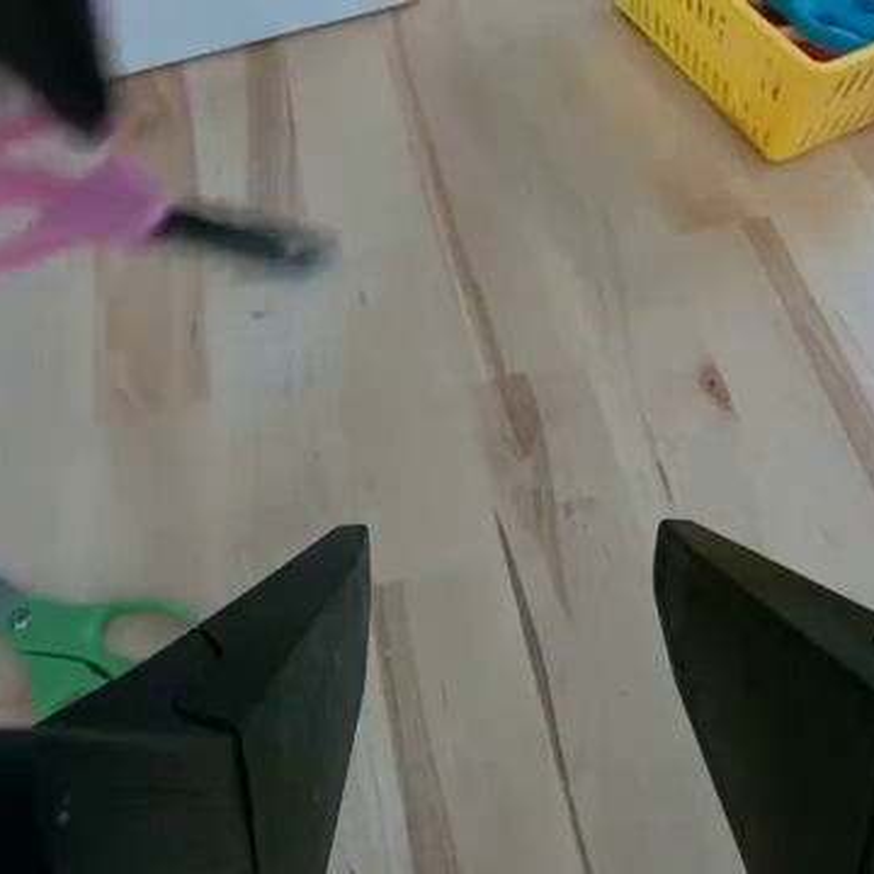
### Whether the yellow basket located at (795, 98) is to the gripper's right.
Yes

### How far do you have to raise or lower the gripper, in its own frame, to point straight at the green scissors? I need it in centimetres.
down 8.4

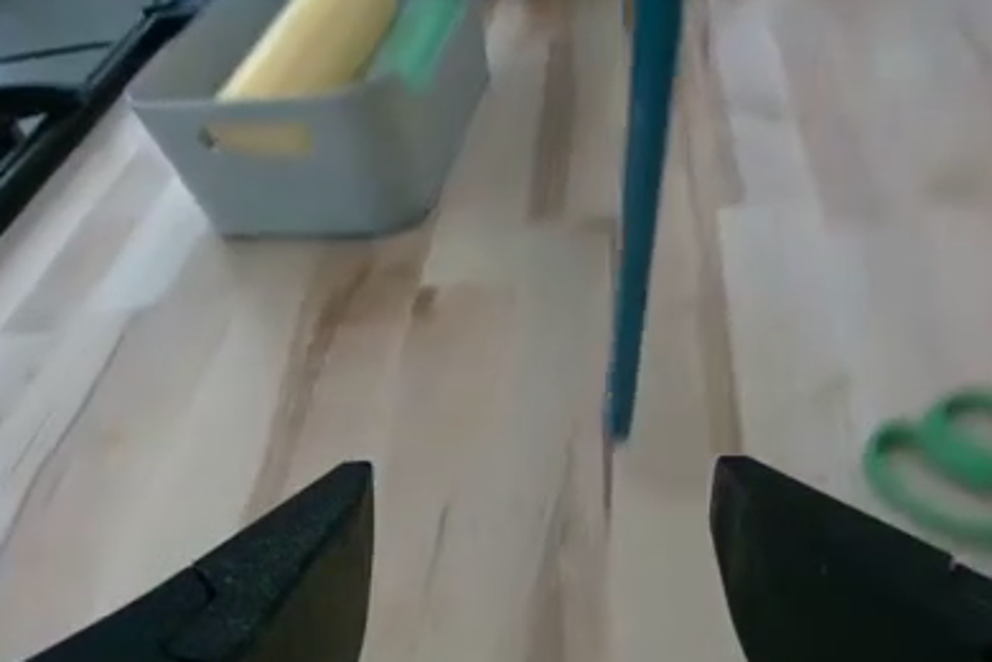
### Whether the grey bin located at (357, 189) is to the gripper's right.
No

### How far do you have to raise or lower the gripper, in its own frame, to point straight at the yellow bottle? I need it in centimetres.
up 5.6

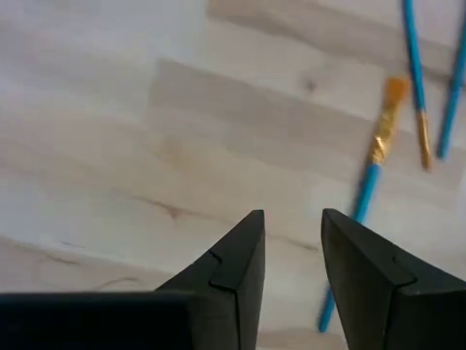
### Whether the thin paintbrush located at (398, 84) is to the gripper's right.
Yes

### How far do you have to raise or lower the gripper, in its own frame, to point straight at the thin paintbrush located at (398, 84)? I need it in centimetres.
up 3.7

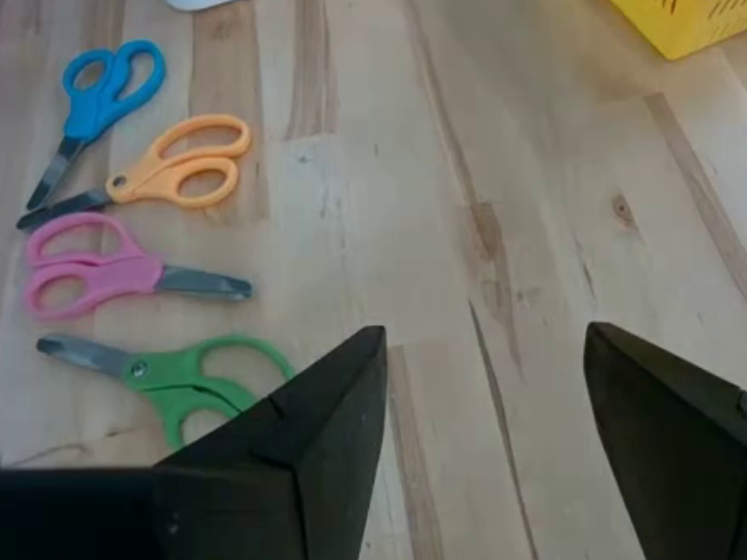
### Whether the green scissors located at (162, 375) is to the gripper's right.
No

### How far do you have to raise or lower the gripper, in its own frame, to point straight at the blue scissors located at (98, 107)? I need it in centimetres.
up 2.9

